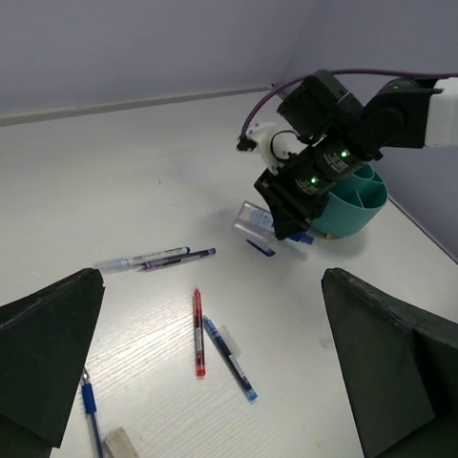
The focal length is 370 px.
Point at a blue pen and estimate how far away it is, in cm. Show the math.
Pixel: (209, 326)
Edge pixels: (203, 316), (254, 400)
Apparent span = sqrt((254 - 203)**2 + (400 - 316)**2) = 98 px
True span ~ 11.8 cm
Distance = focal length * true span / apparent span = 370 * 11.8 / 98 = 44.6 cm
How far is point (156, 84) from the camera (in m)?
0.769
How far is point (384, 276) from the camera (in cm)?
65.0
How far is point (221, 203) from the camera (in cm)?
63.1
